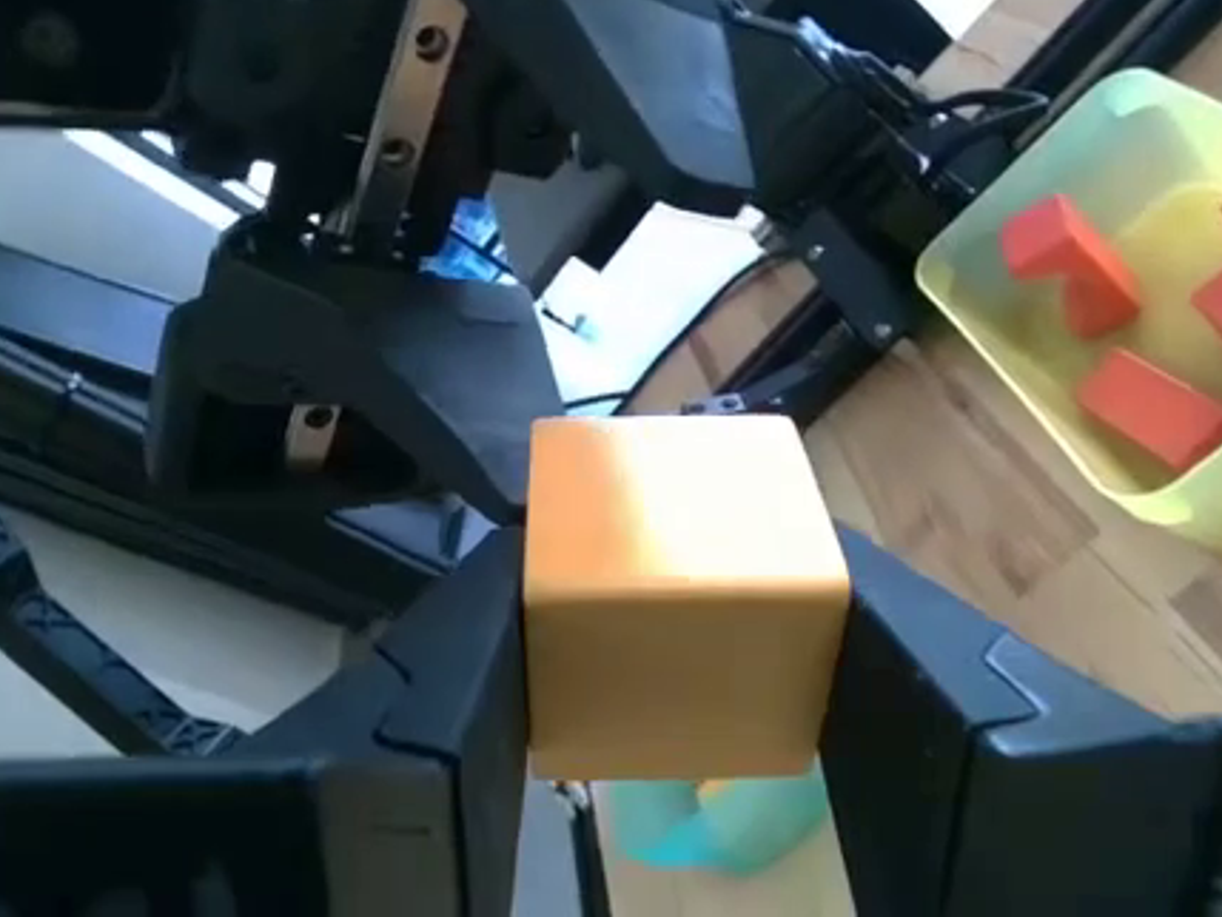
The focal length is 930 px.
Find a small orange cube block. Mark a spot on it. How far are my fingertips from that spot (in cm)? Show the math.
Where the fingertips would meet: at (658, 564), depth ~ 10.9 cm
Small orange cube block: at (682, 590), depth ~ 8.7 cm
Ahead = object depth - fingertip depth = 8.7 - 10.9 = -2.2 cm
Right of the fingertips ~ 0.0 cm
Down from the fingertips ~ -0.1 cm
Straight-line distance = sqrt(ahead**2 + right**2 + down**2) = sqrt((-2.2)**2 + 0.0**2 + (-0.1)**2) = 2.2 cm
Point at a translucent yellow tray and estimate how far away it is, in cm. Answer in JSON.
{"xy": [1180, 320], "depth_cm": 39.3}
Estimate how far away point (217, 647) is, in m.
2.86
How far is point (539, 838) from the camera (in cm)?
56.7
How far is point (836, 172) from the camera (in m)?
0.48
